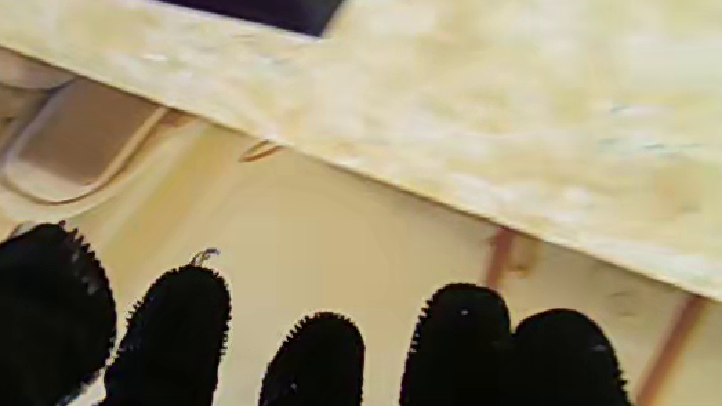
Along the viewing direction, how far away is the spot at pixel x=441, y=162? 43 cm
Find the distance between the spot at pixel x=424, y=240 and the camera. 50 cm
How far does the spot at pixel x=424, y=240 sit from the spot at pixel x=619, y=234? 13 cm
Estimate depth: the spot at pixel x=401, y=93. 39 cm
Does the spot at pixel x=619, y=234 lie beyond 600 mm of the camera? no
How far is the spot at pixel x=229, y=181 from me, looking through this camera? 52 cm
